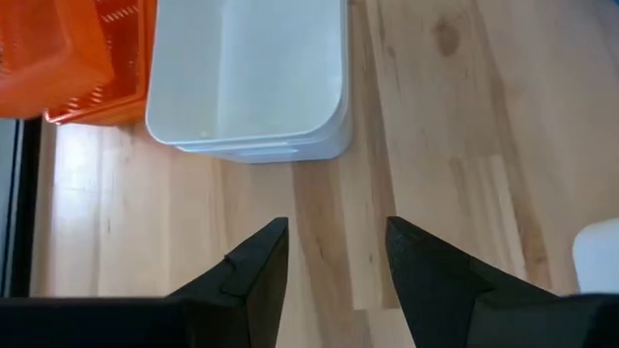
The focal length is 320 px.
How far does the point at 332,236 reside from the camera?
10.99 inches

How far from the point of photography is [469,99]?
269 millimetres

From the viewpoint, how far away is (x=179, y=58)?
259 millimetres

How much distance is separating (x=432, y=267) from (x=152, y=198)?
1.077 ft

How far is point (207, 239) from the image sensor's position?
0.311 m

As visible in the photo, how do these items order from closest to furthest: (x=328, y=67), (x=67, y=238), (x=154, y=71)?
1. (x=154, y=71)
2. (x=328, y=67)
3. (x=67, y=238)

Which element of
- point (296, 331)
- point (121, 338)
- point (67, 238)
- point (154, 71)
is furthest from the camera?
point (67, 238)

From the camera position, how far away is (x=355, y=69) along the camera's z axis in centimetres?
30.1

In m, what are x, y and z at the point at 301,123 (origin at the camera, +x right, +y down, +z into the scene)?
(-0.007, -0.048, 0.303)

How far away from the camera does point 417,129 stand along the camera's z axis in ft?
0.905

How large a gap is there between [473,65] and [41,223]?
0.490 m

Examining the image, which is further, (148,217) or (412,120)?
(148,217)

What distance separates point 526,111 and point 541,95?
17 millimetres

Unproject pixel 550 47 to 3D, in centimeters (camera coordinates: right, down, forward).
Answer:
(19.9, -10.4, 25.9)

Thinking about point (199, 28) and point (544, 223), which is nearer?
point (544, 223)

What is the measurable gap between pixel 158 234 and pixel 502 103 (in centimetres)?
34.3

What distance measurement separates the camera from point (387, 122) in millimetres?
284

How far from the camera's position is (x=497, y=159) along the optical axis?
25.5 cm

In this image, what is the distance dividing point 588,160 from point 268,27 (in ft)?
1.011

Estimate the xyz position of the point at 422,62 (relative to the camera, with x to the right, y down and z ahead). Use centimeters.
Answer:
(10.2, -10.0, 28.5)

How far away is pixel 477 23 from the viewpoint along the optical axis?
0.913 feet

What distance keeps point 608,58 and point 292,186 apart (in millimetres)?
275

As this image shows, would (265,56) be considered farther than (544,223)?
Yes
